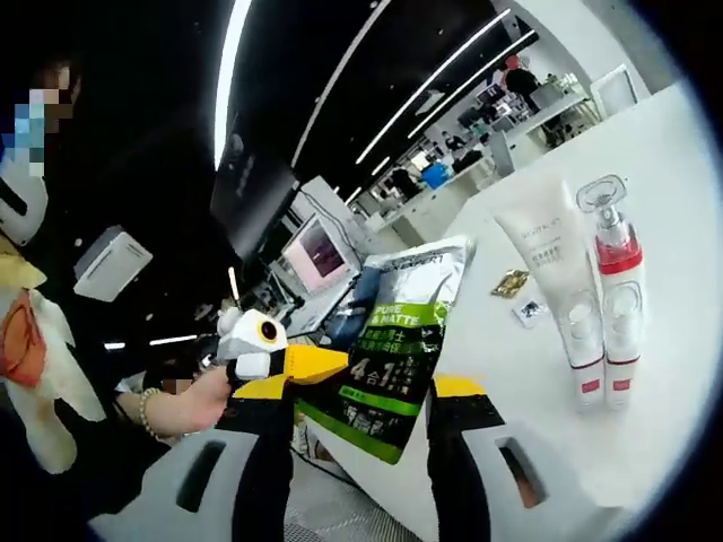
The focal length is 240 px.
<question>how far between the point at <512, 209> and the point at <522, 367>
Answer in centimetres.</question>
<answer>19.3</answer>
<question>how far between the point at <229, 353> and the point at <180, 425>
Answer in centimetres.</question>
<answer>13.5</answer>
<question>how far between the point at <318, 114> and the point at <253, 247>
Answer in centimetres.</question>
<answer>295.3</answer>
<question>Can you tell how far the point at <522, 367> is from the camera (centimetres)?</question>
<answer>21.2</answer>
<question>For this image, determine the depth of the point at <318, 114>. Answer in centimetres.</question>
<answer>288.7</answer>
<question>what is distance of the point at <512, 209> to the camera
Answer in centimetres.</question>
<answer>13.1</answer>
